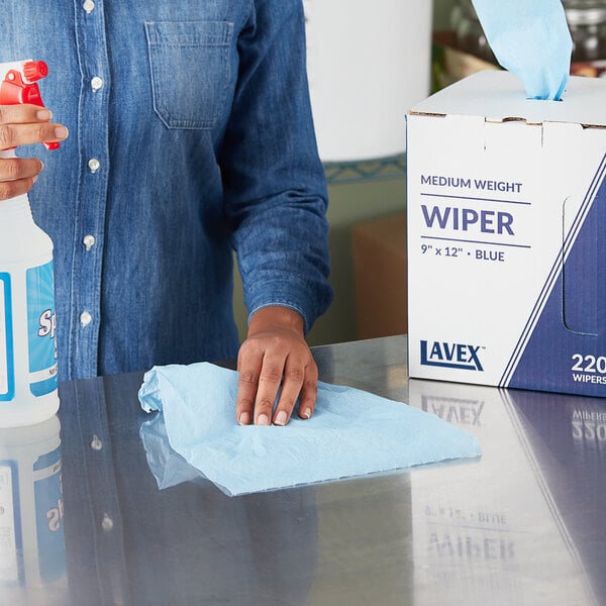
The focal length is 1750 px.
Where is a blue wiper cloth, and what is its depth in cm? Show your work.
Position in the image: (299, 441)
Endpoints: (141, 405), (478, 453)
Size in the image = √((478 - 141)² + (453 - 405)²) = 340 px
True size ≈ 33.0 cm
Distance = focal length × true size / size in the image = 1750 × 33.0 / 340 = 169.9 cm
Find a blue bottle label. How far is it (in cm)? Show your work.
Position in the image: (41, 329)
Endpoints: (39, 266), (42, 395)
Size in the image = √((42 - 39)² + (395 - 266)²) = 129 px
True size ≈ 12.7 cm
Distance = focal length × true size / size in the image = 1750 × 12.7 / 129 = 172.3 cm
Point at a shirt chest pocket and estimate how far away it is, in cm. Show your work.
Position in the image: (190, 71)
Endpoints: (188, 21), (191, 127)
Size in the image = √((191 - 188)² + (127 - 21)²) = 106 px
True size ≈ 12.3 cm
Distance = focal length × true size / size in the image = 1750 × 12.3 / 106 = 203.1 cm
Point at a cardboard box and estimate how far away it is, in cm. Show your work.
Position in the image: (380, 277)
Endpoints: (380, 335), (381, 218)
Size in the image = √((381 - 380)² + (335 - 218)²) = 117 px
True size ≈ 21.0 cm
Distance = focal length × true size / size in the image = 1750 × 21.0 / 117 = 314.1 cm
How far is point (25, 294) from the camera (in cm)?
170.5
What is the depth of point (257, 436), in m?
1.70
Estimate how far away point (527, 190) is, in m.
1.74
